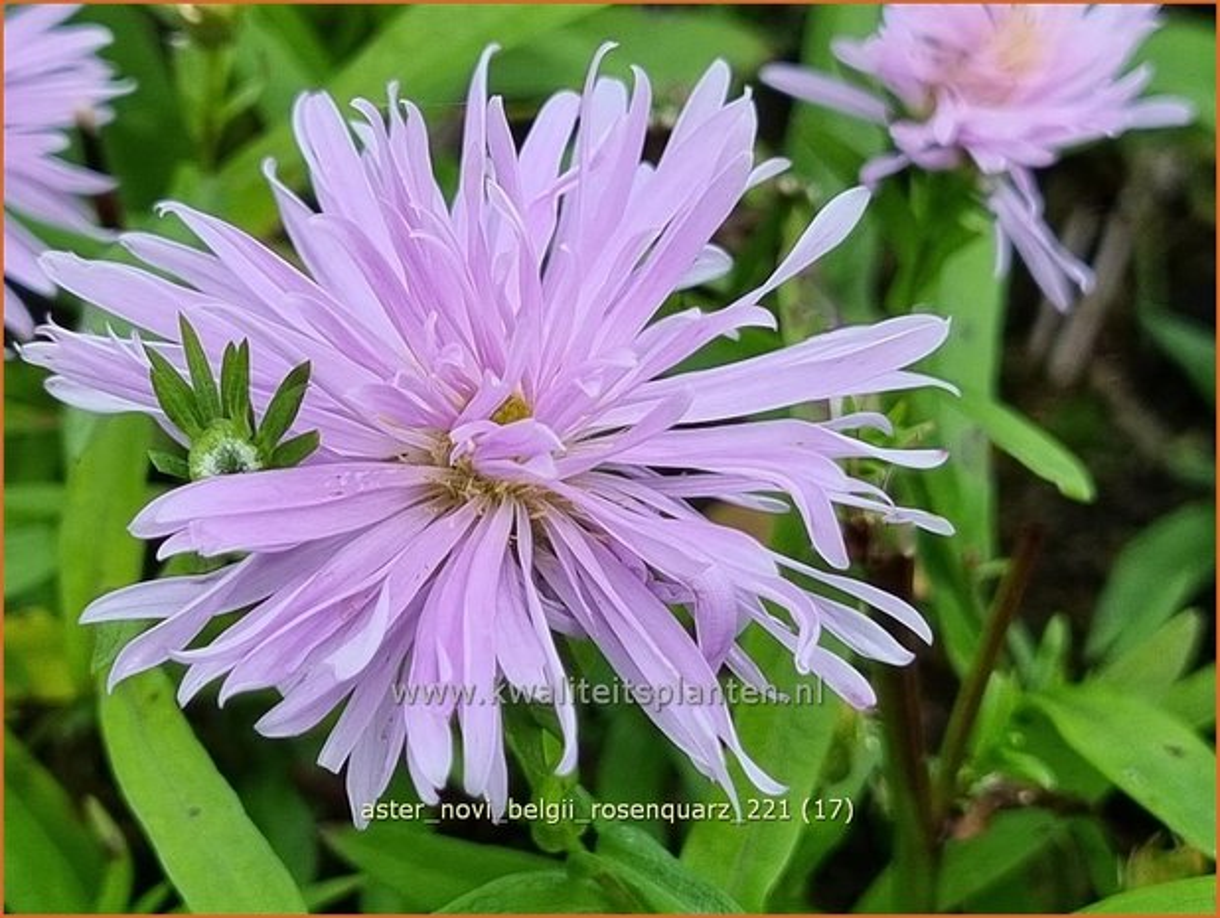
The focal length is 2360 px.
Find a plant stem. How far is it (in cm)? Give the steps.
Location: (905, 761)
Opposite edges: (889, 555), (920, 911)
Apparent span = √((920 − 889)² + (911 − 555)²) = 357 px
Actual span ≈ 2.3 cm
Depth = focal length × actual span / apparent span = 2360 × 2.3 / 357 = 15.2 cm
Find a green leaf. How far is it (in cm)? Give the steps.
Location: (962, 445)
Opposite edges: (954, 666), (970, 243)
Apparent span = √((970 − 954)² + (666 − 243)²) = 423 px
Actual span ≈ 3.2 cm
Depth = focal length × actual span / apparent span = 2360 × 3.2 / 423 = 17.9 cm
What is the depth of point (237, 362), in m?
0.119
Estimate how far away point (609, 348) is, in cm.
12.5
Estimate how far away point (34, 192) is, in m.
0.178
